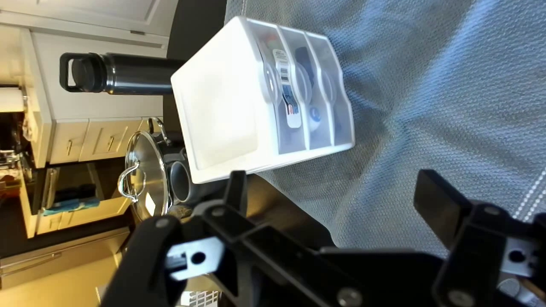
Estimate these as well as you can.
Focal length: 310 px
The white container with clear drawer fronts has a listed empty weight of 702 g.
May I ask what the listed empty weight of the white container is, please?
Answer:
Its listed empty weight is 702 g.
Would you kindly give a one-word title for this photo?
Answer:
Kitchen
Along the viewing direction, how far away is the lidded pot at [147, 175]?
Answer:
76.4 cm
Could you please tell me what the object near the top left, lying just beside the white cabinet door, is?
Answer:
It is a dark bottle with a loop handle on its lid.
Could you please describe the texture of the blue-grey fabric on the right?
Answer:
The fabric has a fine woven texture with some soft wrinkles.
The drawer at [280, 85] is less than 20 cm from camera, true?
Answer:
no
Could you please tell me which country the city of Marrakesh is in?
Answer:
Morocco
